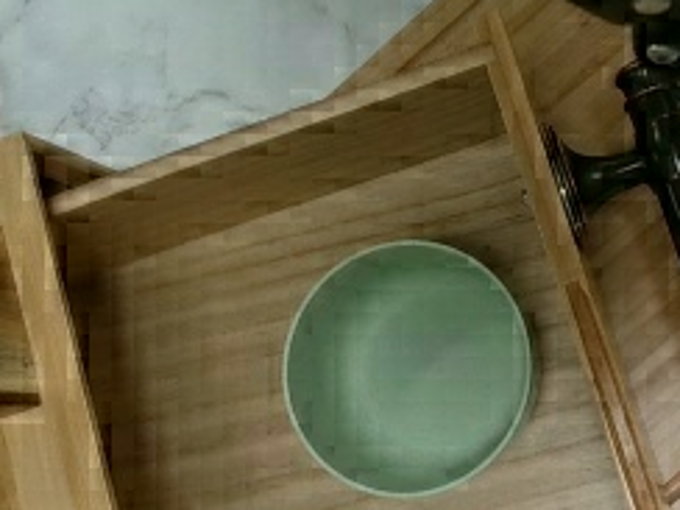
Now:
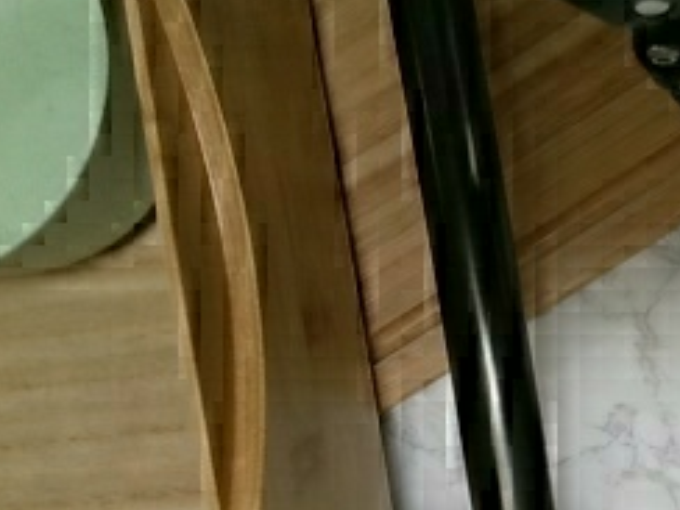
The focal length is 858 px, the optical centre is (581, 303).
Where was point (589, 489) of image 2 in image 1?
out of view
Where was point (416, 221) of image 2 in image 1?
out of view
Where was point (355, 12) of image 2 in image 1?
[622, 274]
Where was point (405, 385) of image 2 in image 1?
out of view
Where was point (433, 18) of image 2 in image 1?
out of view
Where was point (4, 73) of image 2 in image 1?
[407, 350]
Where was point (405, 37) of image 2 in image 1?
out of view
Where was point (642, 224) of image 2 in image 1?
out of view
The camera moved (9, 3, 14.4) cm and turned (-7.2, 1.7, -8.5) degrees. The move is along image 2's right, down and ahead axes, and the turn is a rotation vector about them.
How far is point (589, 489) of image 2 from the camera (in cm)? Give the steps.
Match in image 1: out of view, so can't triangulate
Depth by eye ≈ 30.6 cm
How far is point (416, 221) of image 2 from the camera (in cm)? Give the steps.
Match in image 1: out of view, so can't triangulate
Depth by eye ≈ 29.3 cm
